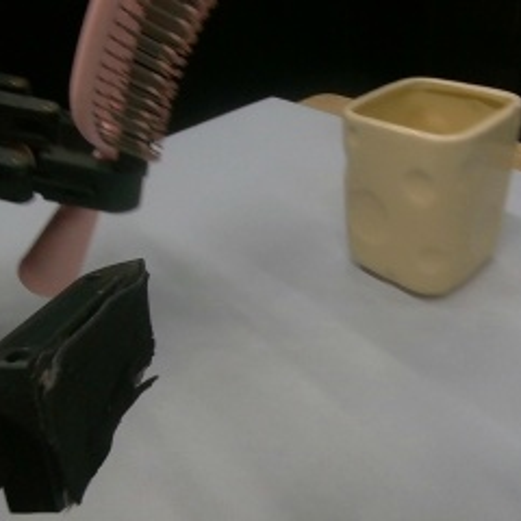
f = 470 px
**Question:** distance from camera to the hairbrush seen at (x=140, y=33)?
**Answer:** 16.2 cm

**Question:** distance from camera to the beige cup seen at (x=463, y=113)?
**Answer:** 29.8 cm

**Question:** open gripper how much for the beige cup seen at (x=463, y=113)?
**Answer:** 9.8 cm

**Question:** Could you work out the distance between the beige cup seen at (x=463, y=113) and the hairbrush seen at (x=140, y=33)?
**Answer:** 20.9 cm

